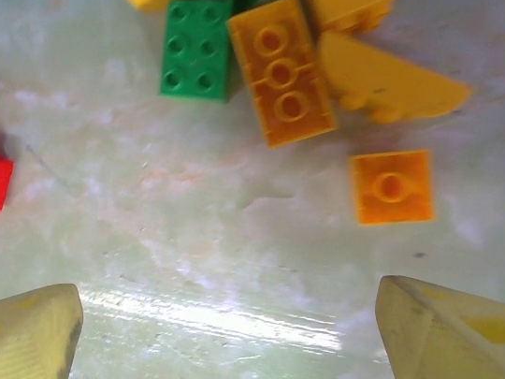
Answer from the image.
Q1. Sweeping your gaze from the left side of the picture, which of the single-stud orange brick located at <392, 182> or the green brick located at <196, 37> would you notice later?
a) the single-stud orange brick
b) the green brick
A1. a) the single-stud orange brick

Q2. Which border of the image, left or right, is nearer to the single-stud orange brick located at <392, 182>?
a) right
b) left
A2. a) right

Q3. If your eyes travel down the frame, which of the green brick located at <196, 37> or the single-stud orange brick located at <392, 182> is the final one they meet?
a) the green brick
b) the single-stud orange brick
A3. b) the single-stud orange brick

